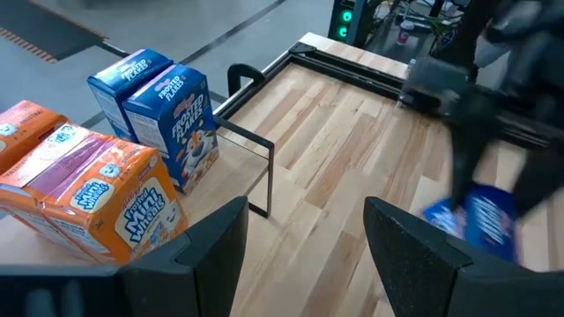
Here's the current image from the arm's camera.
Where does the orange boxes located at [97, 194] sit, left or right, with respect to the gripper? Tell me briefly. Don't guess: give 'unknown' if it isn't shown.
Left, that's it.
